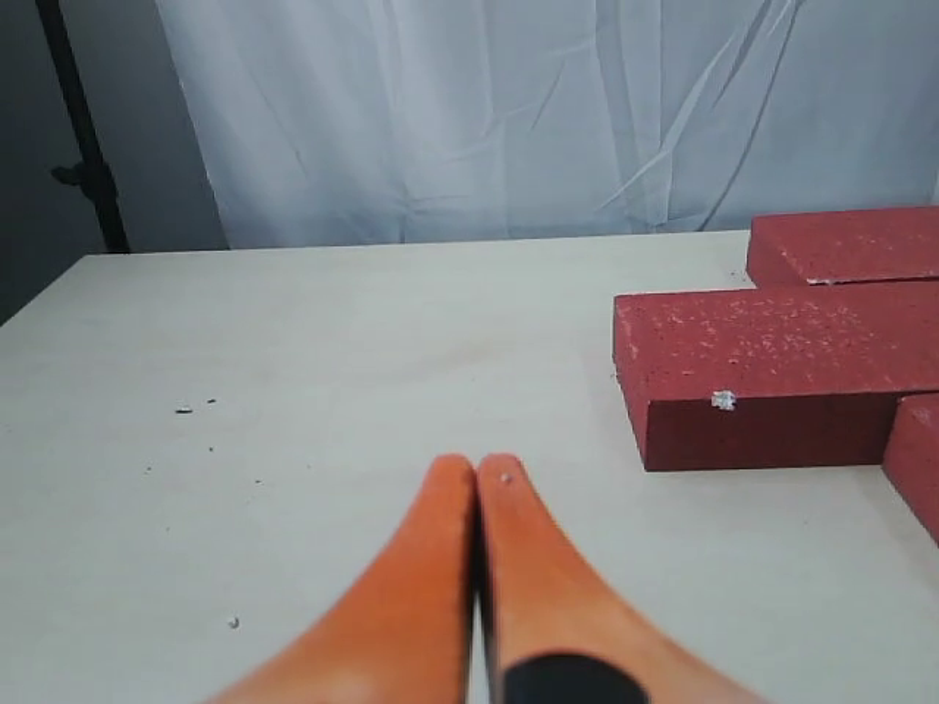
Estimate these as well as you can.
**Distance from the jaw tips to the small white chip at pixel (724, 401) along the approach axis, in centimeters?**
24.3 centimeters

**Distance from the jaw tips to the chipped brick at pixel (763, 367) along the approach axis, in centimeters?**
26.6 centimeters

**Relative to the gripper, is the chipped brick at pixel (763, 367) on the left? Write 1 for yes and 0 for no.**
0

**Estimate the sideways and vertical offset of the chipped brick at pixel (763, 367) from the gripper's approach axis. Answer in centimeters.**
right 16.2 centimeters, down 9.4 centimeters

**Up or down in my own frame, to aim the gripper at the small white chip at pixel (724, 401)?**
down

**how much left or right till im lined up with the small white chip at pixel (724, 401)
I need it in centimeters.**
right 13.4 centimeters

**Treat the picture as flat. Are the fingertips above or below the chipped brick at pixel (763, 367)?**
below

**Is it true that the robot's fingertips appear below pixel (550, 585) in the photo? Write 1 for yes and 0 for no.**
0

